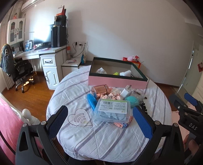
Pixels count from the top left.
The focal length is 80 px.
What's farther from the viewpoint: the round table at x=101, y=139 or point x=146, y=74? Point x=146, y=74
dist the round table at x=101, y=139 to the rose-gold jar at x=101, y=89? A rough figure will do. 0.16 m
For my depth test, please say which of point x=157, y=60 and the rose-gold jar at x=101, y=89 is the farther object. Point x=157, y=60
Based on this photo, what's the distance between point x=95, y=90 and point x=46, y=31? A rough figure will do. 1.60 m
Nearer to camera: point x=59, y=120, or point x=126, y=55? Point x=59, y=120
